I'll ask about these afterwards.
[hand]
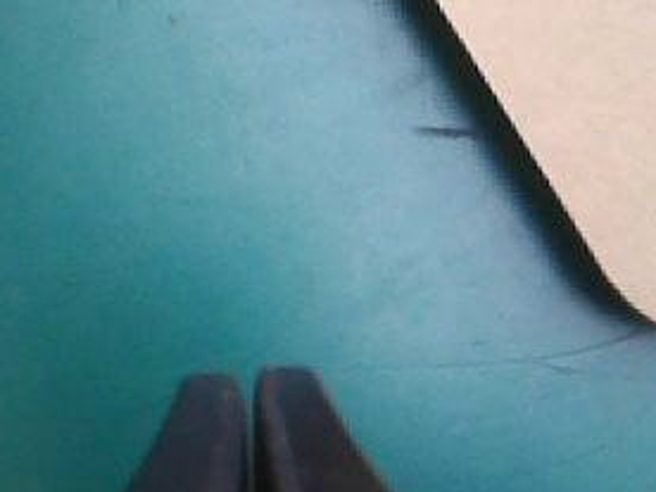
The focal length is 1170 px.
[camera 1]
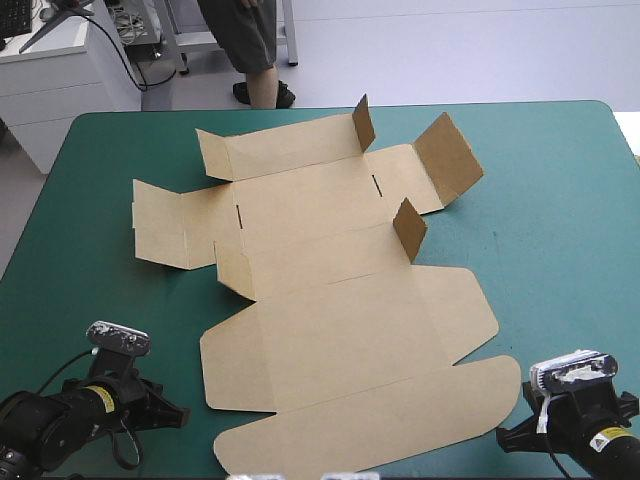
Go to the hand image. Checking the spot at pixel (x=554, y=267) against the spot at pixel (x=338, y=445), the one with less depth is the spot at pixel (x=338, y=445).
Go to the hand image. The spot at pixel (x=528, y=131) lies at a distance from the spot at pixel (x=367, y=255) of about 3.2 cm.
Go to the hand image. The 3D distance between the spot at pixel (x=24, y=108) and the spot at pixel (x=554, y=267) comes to 8.5 cm.
